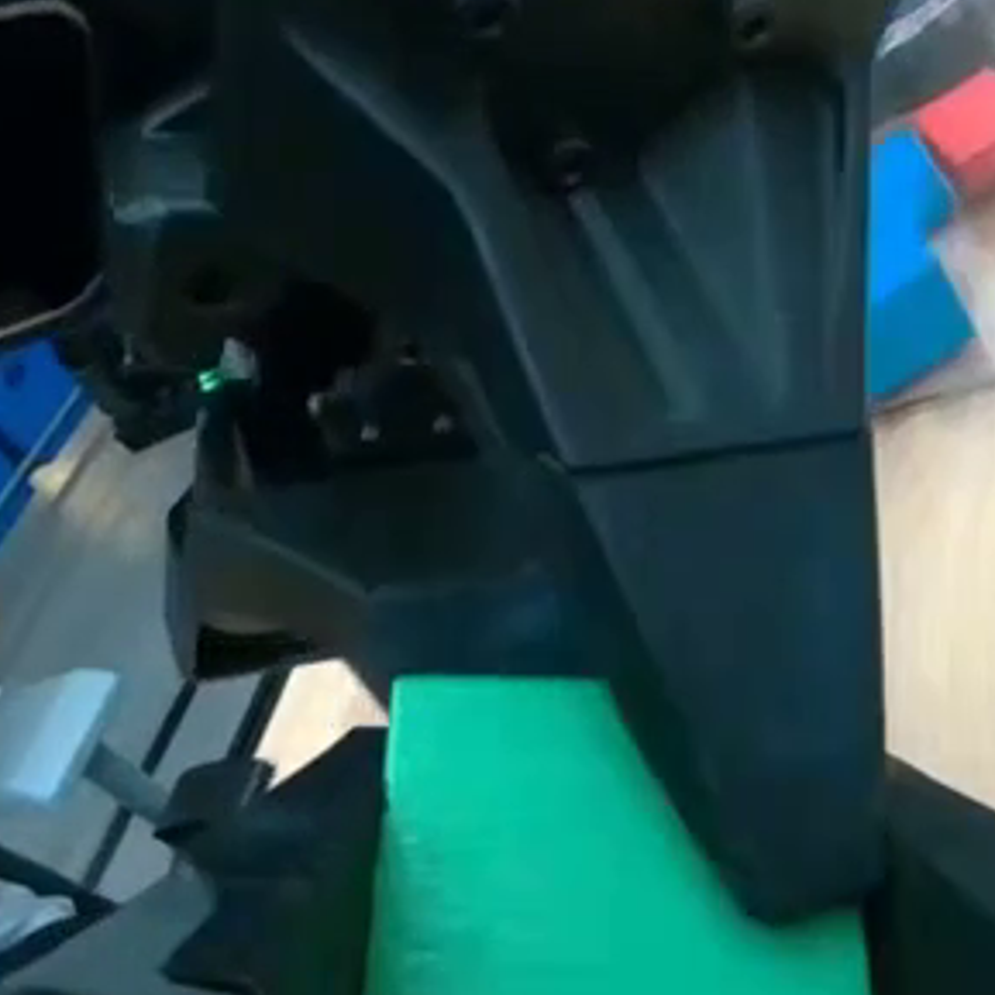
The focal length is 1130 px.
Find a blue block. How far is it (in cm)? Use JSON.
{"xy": [917, 311], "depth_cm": 30.3}
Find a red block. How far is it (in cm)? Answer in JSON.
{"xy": [976, 125], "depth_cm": 32.8}
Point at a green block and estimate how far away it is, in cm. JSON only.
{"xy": [573, 955], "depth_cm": 8.5}
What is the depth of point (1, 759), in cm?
75.2
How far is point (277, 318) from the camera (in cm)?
12.9
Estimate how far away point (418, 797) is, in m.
0.091
